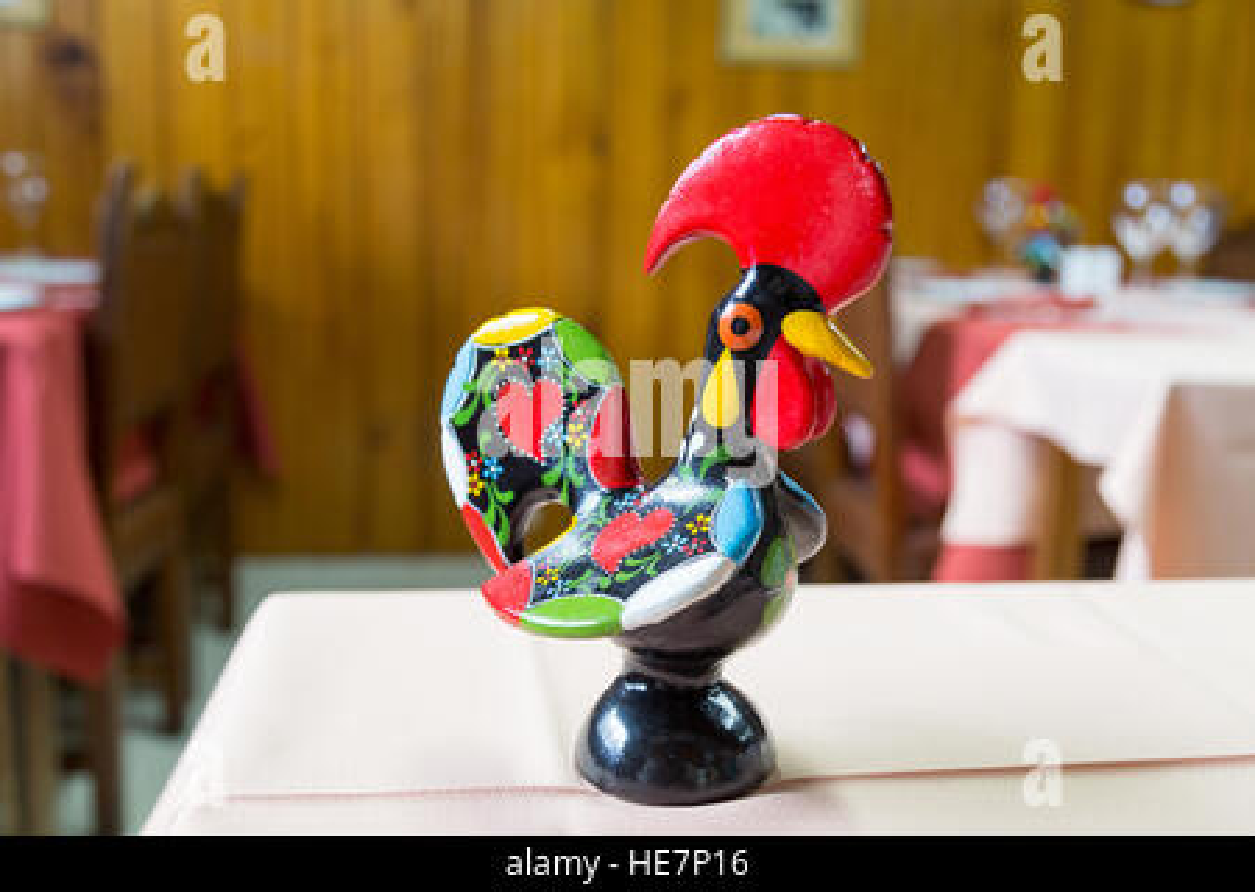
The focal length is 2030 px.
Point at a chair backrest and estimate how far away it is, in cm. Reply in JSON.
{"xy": [138, 321], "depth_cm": 288.2}
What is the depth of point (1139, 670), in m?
1.69
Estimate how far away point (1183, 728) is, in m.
1.62
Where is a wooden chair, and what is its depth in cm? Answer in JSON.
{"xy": [213, 383], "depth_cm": 364.9}
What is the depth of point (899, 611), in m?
1.77
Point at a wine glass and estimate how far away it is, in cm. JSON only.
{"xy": [1144, 224], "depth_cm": 349.0}
